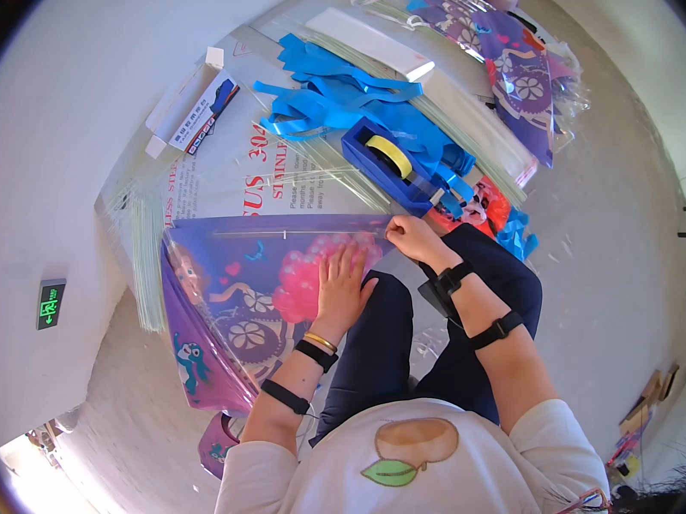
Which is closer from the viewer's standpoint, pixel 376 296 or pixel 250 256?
pixel 376 296

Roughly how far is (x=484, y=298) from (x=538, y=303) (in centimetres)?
15.8

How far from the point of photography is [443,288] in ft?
1.229

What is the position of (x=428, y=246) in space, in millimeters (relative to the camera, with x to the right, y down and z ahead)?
(129, -16, 388)

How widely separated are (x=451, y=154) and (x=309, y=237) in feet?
1.134

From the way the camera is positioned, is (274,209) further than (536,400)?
Yes

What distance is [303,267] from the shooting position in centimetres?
53.6

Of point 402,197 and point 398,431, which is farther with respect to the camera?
point 402,197

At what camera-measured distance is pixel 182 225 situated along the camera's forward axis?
55.4 centimetres

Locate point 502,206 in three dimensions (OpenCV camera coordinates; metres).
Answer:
(0.554, -0.180, 0.790)

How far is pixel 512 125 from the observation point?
468 mm

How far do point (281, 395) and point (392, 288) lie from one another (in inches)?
11.39

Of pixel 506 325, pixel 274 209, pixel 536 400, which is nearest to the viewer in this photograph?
pixel 536 400

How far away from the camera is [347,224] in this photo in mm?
531

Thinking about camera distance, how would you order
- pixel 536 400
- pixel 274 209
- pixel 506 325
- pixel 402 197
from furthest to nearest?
pixel 274 209 → pixel 402 197 → pixel 506 325 → pixel 536 400

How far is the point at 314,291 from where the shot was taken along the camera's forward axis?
1.755 ft

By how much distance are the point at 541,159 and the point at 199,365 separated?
0.985m

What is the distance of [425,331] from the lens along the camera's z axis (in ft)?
3.192

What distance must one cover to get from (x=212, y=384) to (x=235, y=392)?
0.068 metres

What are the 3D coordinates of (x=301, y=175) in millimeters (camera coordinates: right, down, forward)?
(-88, -170, 530)

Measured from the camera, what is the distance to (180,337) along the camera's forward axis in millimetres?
552

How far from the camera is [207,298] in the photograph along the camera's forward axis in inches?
21.27

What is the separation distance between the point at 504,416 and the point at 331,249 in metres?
0.426
